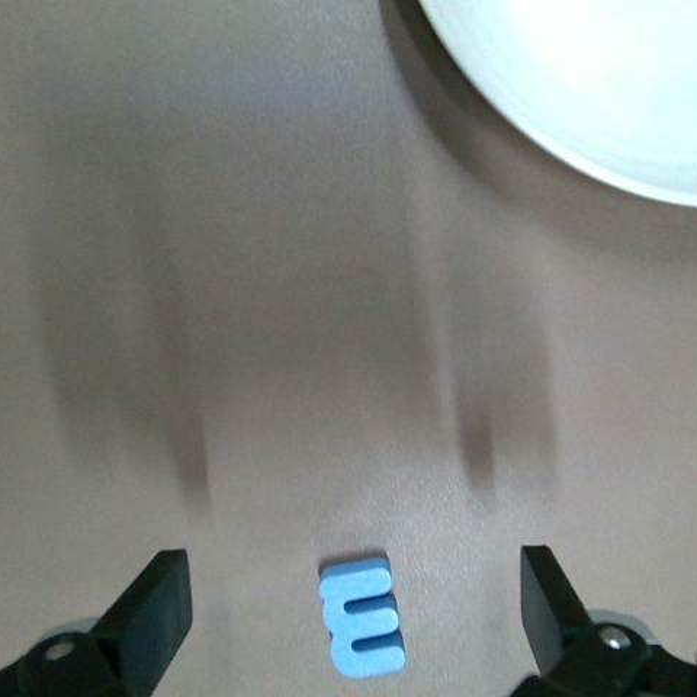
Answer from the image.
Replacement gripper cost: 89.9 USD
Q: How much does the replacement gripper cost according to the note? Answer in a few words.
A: 89.9 USD
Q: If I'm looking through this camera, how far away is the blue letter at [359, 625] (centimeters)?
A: Measured from the camera, the blue letter at [359, 625] is 18.1 centimetres away.
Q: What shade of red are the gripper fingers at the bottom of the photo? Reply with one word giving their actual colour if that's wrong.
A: Black
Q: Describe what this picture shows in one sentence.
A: A blue letter-shaped piece lies on a plain grey-beige surface between two black gripper fingers, with part of a round white object in the top right corner.
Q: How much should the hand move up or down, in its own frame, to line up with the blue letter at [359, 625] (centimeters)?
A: In the wrist camera image, the vertical offset of the blue letter at [359, 625] from the gripper's pointing line is 3.1 centimetres down.
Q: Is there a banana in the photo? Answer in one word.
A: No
